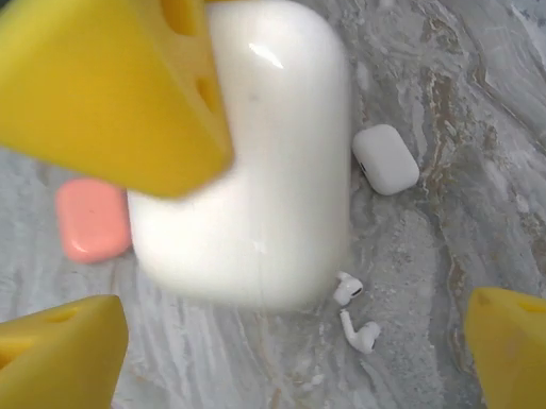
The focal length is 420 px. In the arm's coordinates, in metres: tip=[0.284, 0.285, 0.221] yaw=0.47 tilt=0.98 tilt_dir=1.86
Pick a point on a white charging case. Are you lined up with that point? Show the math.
White charging case: at (279, 165)
Where the gripper would land if lowered vertically: (296, 311)
Gap right in the image ≈ -0.010 m
Gap up in the image ≈ 0.022 m
Image right, in the arm's axes = (cos(yaw), sin(yaw)) = (cos(0.47), sin(0.47)) = (0.892, 0.453)
Image up, in the arm's axes = (-sin(yaw), cos(yaw)) = (-0.453, 0.892)
Move = gap right × image right + gap up × image up = -0.010 × (0.892, 0.453) + 0.022 × (-0.453, 0.892) = (-0.019, 0.015) m
New position = tip + move = (0.284, 0.285) + (-0.019, 0.015) = (0.265, 0.300) m
Length of the move = √((-0.019)² + 0.015²) = 0.024 m
Lined up (within 0.02 m)? 0.024 ≥ 0.02, so no
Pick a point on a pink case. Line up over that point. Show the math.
Pink case: at (92, 220)
Where the gripper would land if lowered vertically: (296, 311)
Gap right in the image ≈ -0.087 m
Gap up in the image ≈ 0.077 m
Image right, in the arm's axes = (cos(yaw), sin(yaw)) = (cos(0.47), sin(0.47)) = (0.892, 0.453)
Image up, in the arm's axes = (-sin(yaw), cos(yaw)) = (-0.453, 0.892)
Move = gap right × image right + gap up × image up = -0.087 × (0.892, 0.453) + 0.077 × (-0.453, 0.892) = (-0.112, 0.029) m
New position = tip + move = (0.284, 0.285) + (-0.112, 0.029) = (0.172, 0.314) m
Length of the move = √((-0.112)² + 0.029²) = 0.116 m
Lined up to begin with (within 0.02 m)? 0.116 ≥ 0.02, so no
